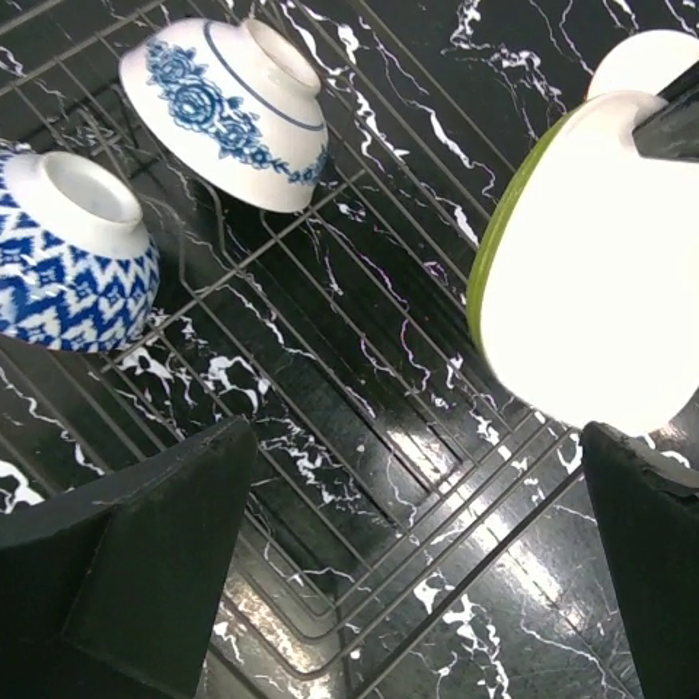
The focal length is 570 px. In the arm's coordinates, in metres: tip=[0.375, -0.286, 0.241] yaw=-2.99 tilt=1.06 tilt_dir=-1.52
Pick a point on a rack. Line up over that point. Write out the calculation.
Rack: pixel (369, 423)
Going straight down, the gripper lands at: (358, 446)
Offset right in the picture ~ 0.006 m
Offset up in the picture ~ 0.015 m
Picture right, in the arm's axes = (cos(yaw), sin(yaw)) = (cos(-2.99), sin(-2.99)) = (-0.989, -0.151)
Picture up, in the arm's axes = (-sin(yaw), cos(yaw)) = (0.151, -0.989)
Move = offset right * picture right + offset up * picture up = 0.006 * (-0.989, -0.151) + 0.015 * (0.151, -0.989) = (-0.004, -0.016) m
New position = tip + move = (0.375, -0.286) + (-0.004, -0.016) = (0.371, -0.302) m
Distance to move = sqrt((-0.004)**2 + (-0.016)**2) = 0.016 m
Already lined up (within 0.02 m)? 0.016 < 0.02, so yes
